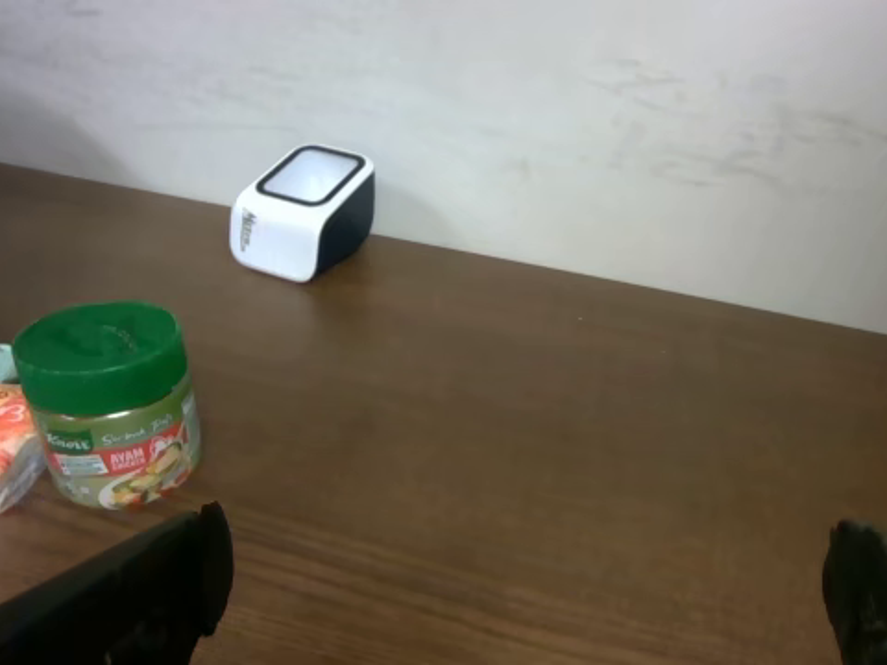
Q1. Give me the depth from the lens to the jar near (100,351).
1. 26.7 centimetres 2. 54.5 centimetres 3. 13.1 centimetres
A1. 1.

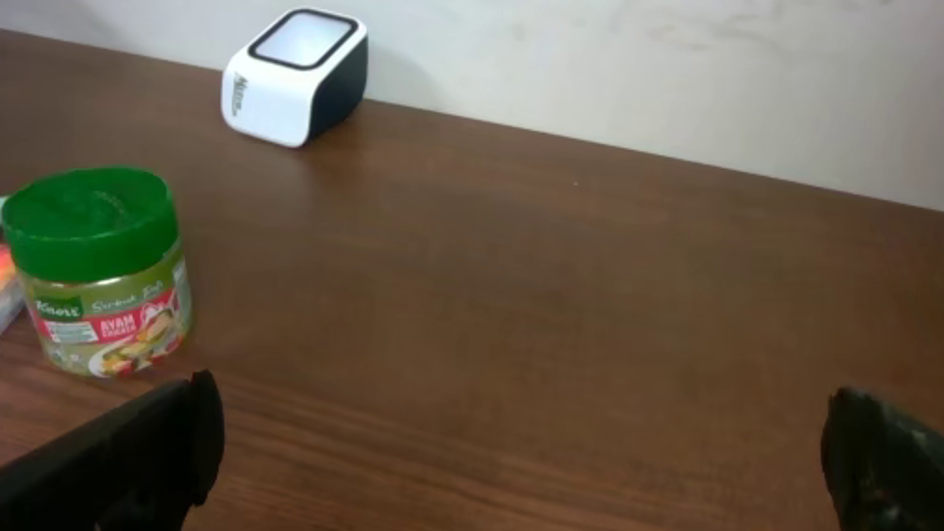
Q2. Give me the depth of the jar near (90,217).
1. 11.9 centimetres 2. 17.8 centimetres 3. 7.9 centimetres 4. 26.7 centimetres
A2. 4.

